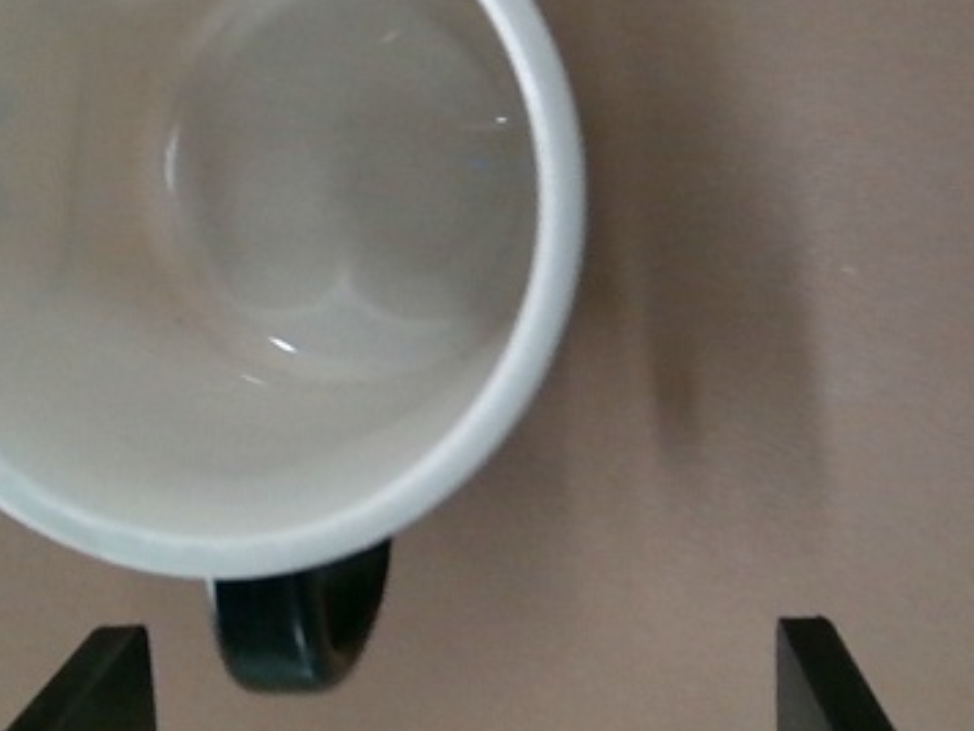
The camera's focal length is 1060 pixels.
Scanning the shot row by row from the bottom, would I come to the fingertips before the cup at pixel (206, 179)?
Yes.

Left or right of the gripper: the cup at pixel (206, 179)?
Going by the photo, left.

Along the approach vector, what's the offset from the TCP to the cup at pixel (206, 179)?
0.062 m along the approach axis.

